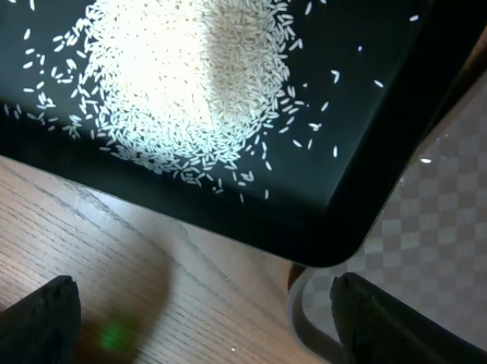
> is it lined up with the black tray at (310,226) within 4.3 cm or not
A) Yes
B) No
B)
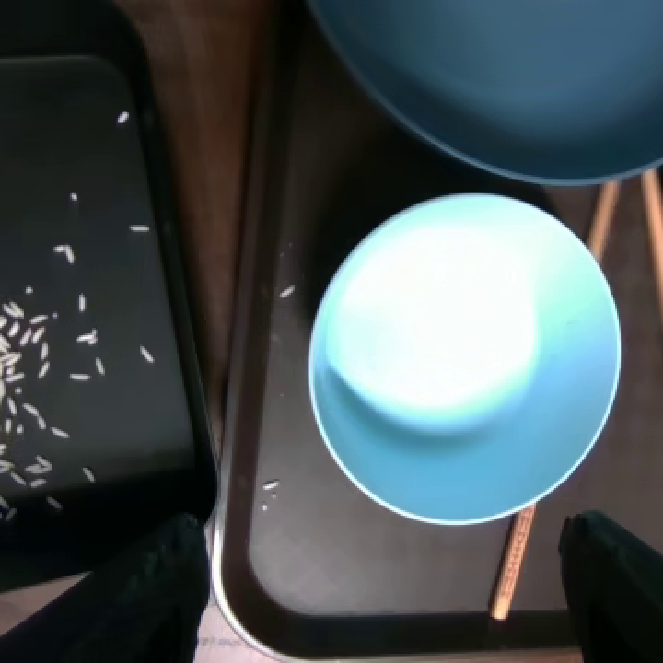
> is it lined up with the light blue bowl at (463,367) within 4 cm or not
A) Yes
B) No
B)
